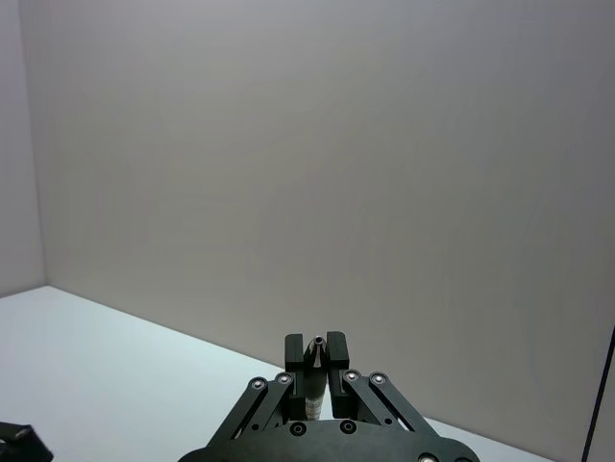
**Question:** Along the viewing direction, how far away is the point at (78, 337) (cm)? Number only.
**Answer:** 61.3

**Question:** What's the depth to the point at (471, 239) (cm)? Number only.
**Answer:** 41.3

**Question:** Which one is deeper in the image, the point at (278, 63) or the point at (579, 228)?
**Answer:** point at (278, 63)

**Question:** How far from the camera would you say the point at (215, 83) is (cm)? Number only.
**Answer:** 52.2

